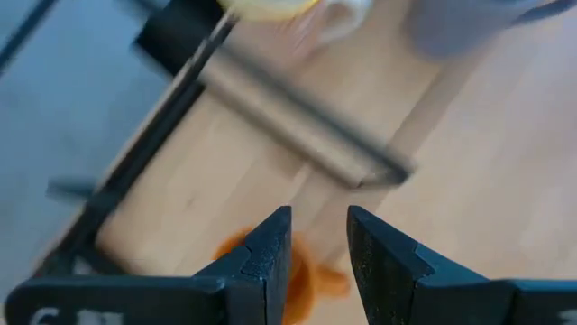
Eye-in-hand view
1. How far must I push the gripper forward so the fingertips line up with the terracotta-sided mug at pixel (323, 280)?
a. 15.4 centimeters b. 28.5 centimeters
a
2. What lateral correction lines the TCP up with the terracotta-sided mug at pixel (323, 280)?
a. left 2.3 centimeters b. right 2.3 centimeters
b
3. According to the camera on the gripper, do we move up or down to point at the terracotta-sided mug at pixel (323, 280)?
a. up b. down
b
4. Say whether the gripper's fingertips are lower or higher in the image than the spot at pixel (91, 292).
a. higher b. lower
a
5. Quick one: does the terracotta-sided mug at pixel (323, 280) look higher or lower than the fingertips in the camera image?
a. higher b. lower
b
